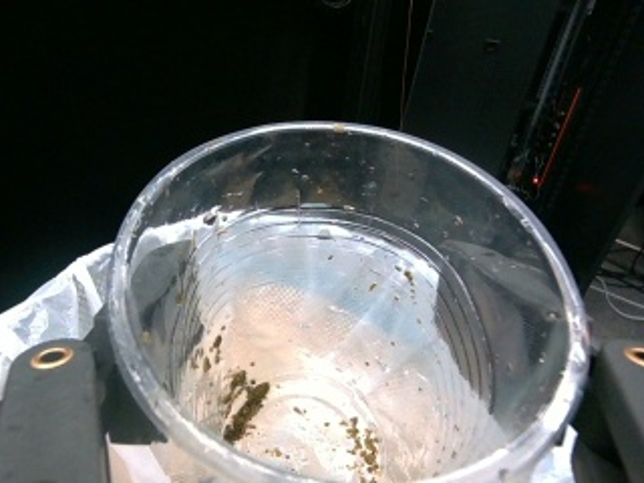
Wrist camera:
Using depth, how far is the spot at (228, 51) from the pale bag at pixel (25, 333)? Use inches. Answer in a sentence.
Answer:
It's about 44.7 inches.
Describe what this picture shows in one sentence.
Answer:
A clear round container with brown-green crumbs stuck inside it sits in front of a gripper's dark fingers, with white plastic around it and a dark background behind.
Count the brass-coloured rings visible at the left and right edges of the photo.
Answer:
Two rings
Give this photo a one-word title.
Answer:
Residue
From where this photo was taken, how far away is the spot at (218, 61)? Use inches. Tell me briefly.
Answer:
Looks like 45.4 inches.
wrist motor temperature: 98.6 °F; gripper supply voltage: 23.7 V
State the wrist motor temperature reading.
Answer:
98.6 °F
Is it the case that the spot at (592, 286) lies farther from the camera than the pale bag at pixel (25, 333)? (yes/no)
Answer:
Yes.
